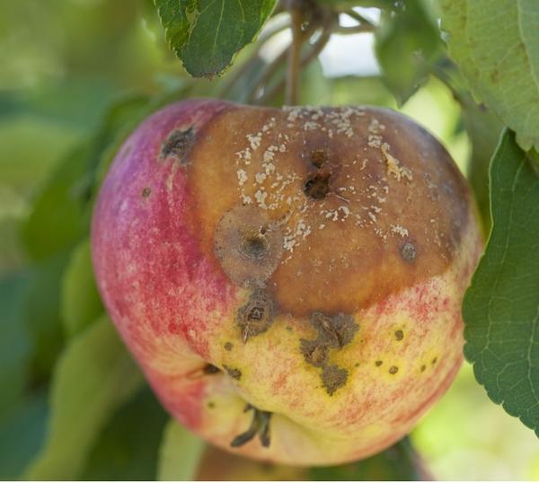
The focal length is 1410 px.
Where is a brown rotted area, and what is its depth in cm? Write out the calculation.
Position in the image: (323, 205)
Opposite edges: (189, 186), (466, 223)
Size in pixels = sqrt((466 - 189)^2 + (223 - 186)^2) = 279 px
Actual size ≈ 5.0 cm
Depth = focal length * actual size / size in pixels = 1410 * 5.0 / 279 = 25.3 cm
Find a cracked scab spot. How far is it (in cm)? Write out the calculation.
Position in the image: (248, 245)
Opposite edges: (240, 206), (255, 285)
Size in pixels = sqrt((255 - 240)^2 + (285 - 206)^2) = 80 px
Actual size ≈ 1.4 cm
Depth = focal length * actual size / size in pixels = 1410 * 1.4 / 80 = 24.7 cm
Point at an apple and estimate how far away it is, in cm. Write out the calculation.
Position in the image: (288, 272)
Opposite edges: (110, 167), (453, 374)
Size in pixels = sqrt((453 - 110)^2 + (374 - 167)^2) = 401 px
Actual size ≈ 7.3 cm
Depth = focal length * actual size / size in pixels = 1410 * 7.3 / 401 = 25.7 cm
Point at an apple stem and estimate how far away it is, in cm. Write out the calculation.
Position in the image: (295, 56)
Opposite edges: (291, 105), (294, 3)
Size in pixels = sqrt((294 - 291)^2 + (105 - 3)^2) = 102 px
Actual size ≈ 2.1 cm
Depth = focal length * actual size / size in pixels = 1410 * 2.1 / 102 = 29.0 cm
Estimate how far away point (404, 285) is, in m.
0.252
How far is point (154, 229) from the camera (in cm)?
25.8
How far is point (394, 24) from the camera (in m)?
0.318
